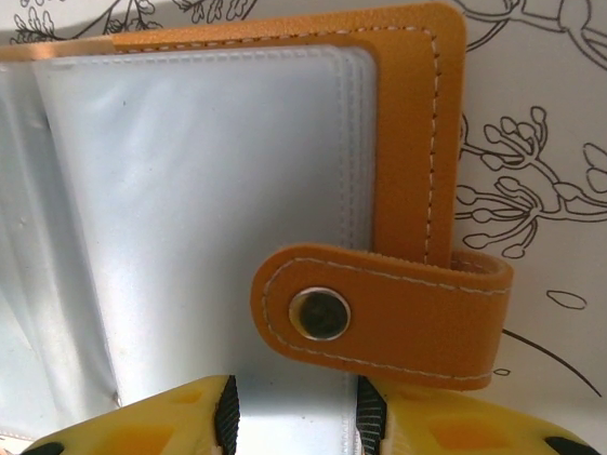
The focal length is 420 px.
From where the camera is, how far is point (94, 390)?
10.5 cm

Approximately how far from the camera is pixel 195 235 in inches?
3.12

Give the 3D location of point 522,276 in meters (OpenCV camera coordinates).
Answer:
(0.040, 0.009, 0.078)

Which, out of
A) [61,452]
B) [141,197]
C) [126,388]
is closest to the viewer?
[61,452]

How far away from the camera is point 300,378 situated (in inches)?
3.44

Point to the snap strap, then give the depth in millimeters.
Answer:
(379, 317), 66 millimeters

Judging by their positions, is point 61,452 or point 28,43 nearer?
point 61,452

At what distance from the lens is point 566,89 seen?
0.218ft

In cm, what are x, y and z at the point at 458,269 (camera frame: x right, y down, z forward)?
(2.8, 0.8, 7.7)

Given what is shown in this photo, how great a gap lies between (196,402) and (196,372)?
1.7 cm

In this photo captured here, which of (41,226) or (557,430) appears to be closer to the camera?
(557,430)

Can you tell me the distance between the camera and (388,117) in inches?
2.63

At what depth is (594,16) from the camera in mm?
63

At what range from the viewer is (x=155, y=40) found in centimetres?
7.2

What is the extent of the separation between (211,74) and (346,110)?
0.023 metres

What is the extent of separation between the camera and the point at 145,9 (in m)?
0.079

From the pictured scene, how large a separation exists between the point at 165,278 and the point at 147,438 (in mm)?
29

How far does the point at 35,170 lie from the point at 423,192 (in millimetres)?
77
